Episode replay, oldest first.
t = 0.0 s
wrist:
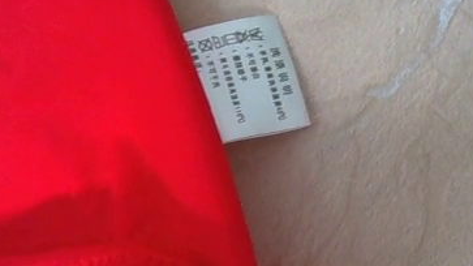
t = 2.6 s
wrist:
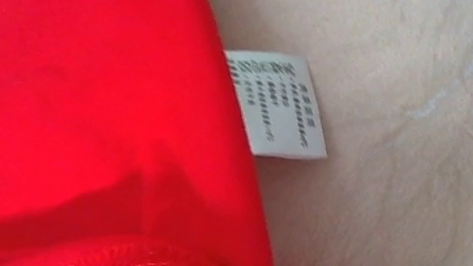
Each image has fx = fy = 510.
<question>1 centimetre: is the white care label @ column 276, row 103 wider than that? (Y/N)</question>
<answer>Y</answer>
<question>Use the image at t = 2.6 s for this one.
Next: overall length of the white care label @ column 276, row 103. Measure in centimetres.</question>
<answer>3.1</answer>
